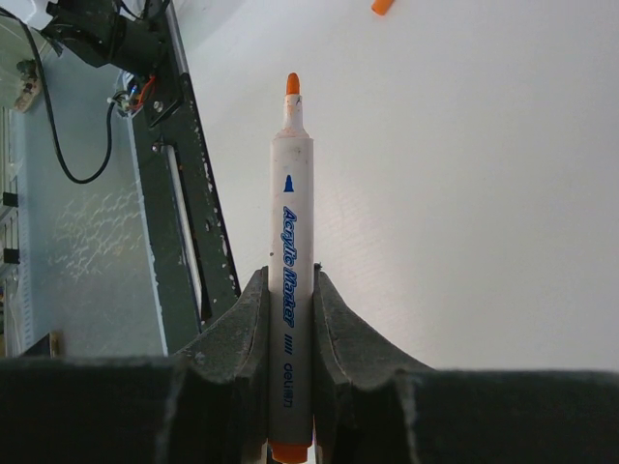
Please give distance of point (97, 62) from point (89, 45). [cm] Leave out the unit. 3.1
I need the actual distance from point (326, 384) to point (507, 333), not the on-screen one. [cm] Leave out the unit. 24.2
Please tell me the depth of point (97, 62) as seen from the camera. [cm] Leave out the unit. 50.2
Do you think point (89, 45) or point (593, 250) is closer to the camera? point (593, 250)
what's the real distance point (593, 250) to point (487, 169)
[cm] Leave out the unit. 8.4
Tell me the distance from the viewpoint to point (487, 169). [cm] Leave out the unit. 30.1
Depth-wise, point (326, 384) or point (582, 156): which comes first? point (326, 384)
